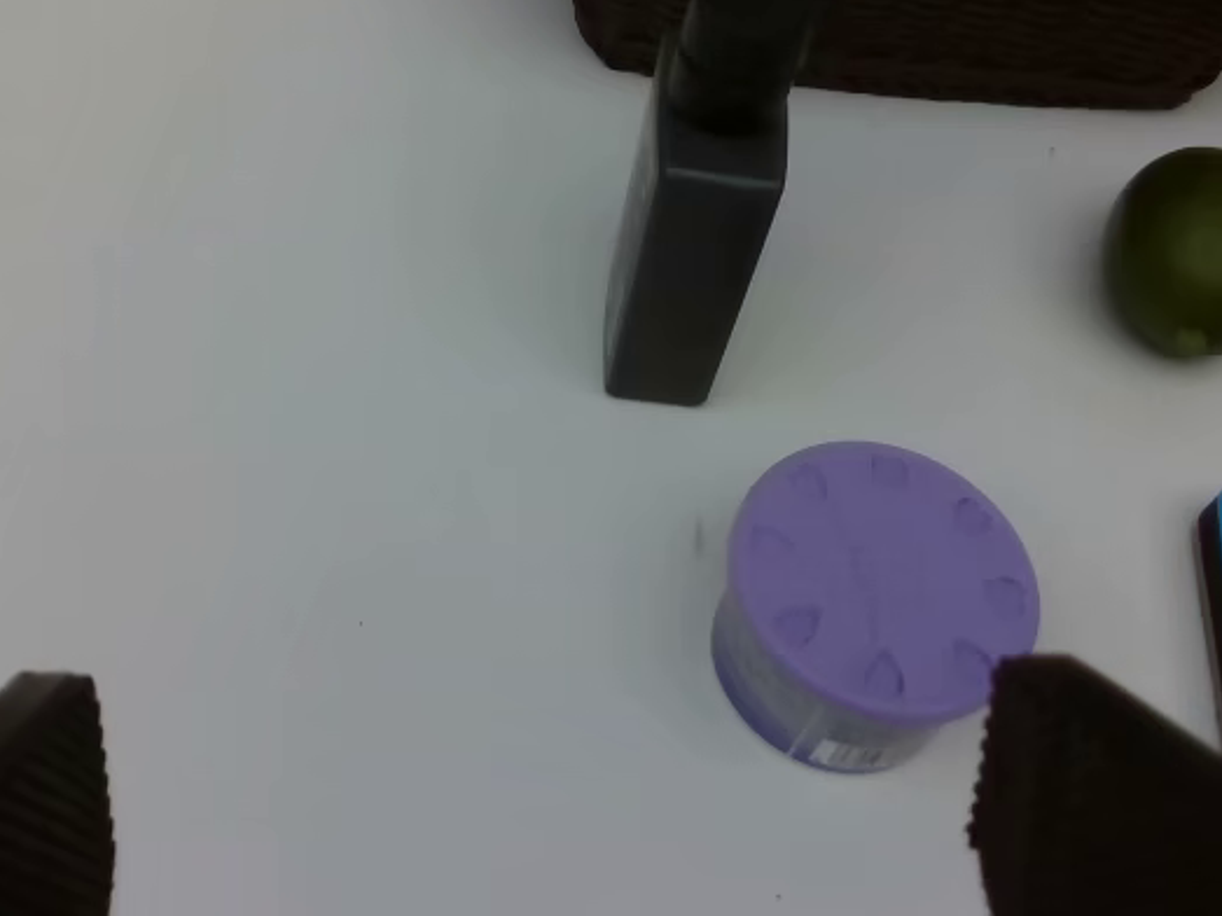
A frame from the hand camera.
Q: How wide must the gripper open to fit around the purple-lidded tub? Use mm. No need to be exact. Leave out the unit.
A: 84
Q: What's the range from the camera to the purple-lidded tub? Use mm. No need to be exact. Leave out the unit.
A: 350
